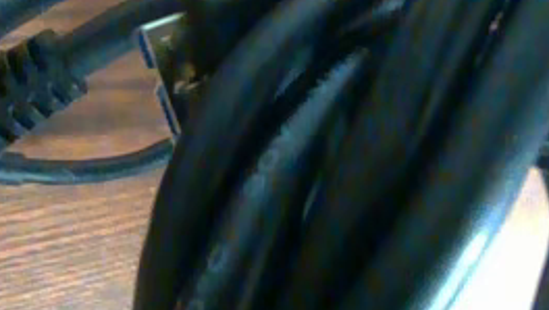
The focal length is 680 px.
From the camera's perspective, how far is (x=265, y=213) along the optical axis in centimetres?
6.9

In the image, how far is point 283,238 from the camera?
2.71 inches

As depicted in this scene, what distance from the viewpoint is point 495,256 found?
0.28m

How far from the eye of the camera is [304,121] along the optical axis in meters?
0.07

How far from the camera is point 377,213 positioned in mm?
66

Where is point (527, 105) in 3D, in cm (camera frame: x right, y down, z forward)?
(2.3, -0.5, 6.4)

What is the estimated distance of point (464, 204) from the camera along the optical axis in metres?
0.06

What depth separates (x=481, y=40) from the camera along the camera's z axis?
0.07 metres

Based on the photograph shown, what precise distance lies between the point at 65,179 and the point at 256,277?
116mm

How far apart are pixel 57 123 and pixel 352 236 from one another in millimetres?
121

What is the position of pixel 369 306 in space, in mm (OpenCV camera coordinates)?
(8, 14, 63)

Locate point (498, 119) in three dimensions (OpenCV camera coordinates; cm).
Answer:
(2.0, -0.3, 6.4)

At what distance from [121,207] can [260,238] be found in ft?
0.39

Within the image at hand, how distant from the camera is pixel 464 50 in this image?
67 millimetres

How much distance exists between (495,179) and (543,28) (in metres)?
0.01

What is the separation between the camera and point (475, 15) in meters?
0.07
